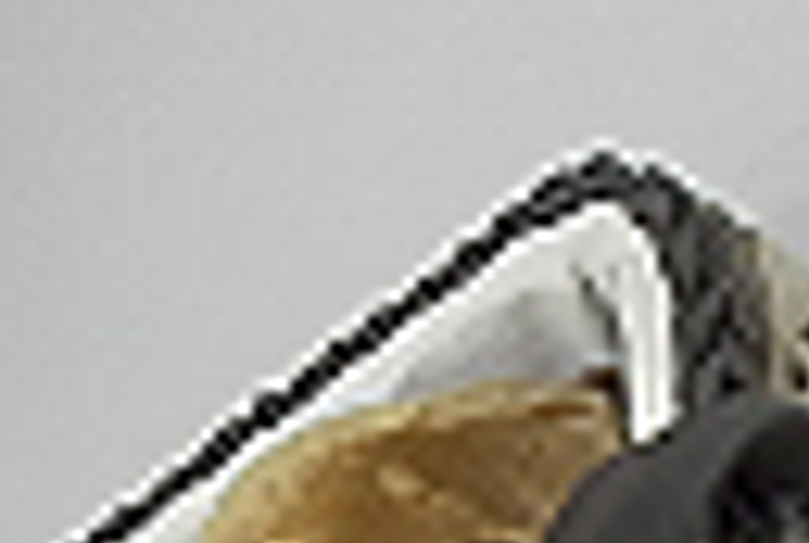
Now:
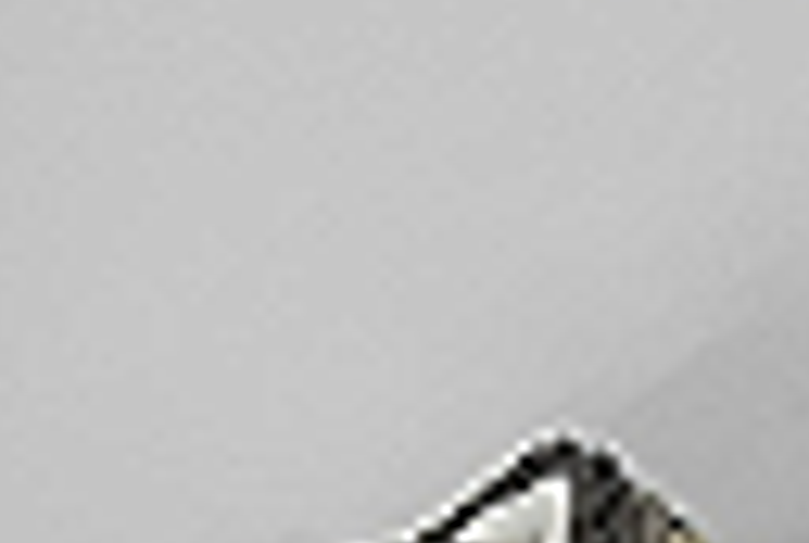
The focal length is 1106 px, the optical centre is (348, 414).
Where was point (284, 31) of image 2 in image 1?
[740, 13]
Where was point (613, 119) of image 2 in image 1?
out of view
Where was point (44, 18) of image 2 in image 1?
out of view
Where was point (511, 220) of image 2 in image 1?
out of view
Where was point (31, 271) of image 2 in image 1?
[386, 214]
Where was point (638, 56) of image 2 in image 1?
out of view
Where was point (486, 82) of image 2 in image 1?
out of view
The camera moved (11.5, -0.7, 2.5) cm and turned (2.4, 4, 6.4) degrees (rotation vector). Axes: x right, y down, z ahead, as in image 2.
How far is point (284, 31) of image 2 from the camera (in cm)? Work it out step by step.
In image 1: (740, 13)
Lens distortion: small
Corrected for the turn = (740, 13) rotated by (-2.4, -4, -6.4) degrees = (608, 37)
Disparity in x = 608 - 284 = 324 px
Pixels from centre = 608 - 348 = 260 px
Depth = (focal length × move right - pixels from centre × move ahead) / disparity = (1106 × 11.5 - 260 × 2.5) / 324 = (12719 - 650) / 324 = 12069 / 324 = 37.2 cm
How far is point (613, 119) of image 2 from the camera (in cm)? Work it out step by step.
In image 1: out of view, so can't triangulate
Estimated depth ≈ 34.0 cm
